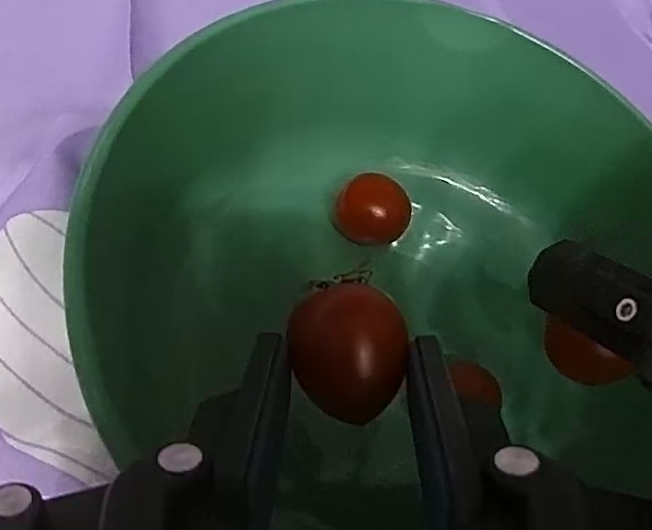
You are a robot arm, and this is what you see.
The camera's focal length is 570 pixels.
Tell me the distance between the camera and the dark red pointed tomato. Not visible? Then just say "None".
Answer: It's 117 mm away.
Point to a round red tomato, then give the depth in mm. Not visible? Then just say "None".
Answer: <371, 205>, 207 mm
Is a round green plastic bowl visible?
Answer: Yes.
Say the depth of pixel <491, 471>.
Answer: Pixel <491, 471> sits about 77 mm away.
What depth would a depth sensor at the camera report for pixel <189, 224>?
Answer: Roughly 175 mm.
